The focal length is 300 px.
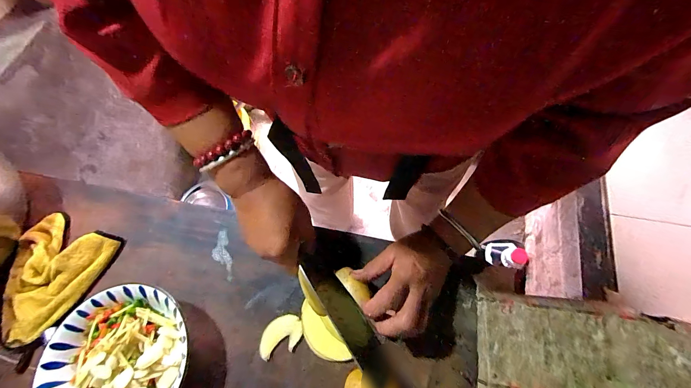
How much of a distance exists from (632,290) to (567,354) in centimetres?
12.7

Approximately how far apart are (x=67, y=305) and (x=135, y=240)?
0.115m

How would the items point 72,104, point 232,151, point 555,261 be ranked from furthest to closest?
point 72,104, point 555,261, point 232,151

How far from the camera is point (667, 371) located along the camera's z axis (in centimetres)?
31.2

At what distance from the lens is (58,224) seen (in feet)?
1.554

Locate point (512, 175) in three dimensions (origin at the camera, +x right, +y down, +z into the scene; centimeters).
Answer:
(17.4, -2.0, 31.6)

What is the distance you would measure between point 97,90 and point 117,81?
837 mm

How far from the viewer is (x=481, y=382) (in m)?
0.338

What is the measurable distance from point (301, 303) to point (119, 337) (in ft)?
0.710

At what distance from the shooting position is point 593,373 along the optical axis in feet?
1.046

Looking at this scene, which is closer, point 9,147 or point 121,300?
point 121,300

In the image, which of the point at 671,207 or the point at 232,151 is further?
the point at 671,207

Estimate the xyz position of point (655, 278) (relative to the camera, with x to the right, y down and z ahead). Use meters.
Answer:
(0.378, 0.103, 0.369)

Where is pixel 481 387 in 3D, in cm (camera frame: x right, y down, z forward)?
(15.2, 21.6, 33.8)

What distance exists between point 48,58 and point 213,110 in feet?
2.703

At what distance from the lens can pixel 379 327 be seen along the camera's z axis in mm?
336

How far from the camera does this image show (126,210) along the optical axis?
49.4 cm

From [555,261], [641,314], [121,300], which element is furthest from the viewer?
[555,261]

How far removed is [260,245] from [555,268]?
2.165ft

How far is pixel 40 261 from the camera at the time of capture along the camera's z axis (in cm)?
43.3

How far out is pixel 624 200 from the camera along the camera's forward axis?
46.3cm

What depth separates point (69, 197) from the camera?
497 mm

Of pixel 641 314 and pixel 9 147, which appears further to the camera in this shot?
pixel 9 147
